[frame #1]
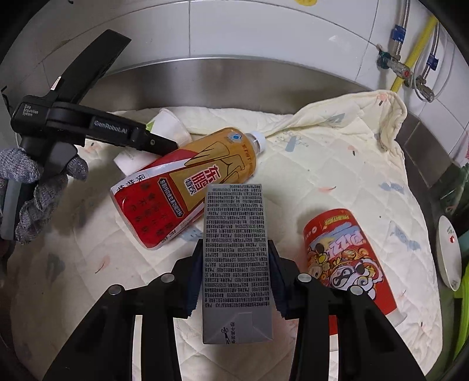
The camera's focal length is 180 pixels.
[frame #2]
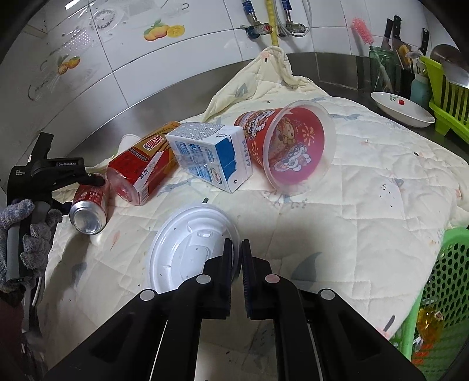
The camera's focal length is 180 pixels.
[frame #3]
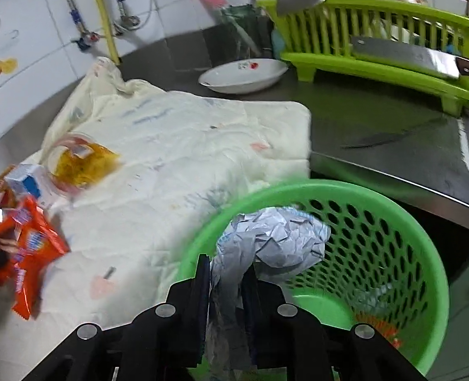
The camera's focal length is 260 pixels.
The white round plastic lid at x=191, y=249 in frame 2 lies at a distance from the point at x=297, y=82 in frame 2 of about 47.6 cm.
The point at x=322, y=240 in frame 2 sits 13.6 cm from the camera.
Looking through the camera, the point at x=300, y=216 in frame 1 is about 19.8 cm away.
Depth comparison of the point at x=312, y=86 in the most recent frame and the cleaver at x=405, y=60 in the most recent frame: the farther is the point at x=312, y=86 in the most recent frame.
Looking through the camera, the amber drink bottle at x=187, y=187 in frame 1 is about 14.4 cm away.
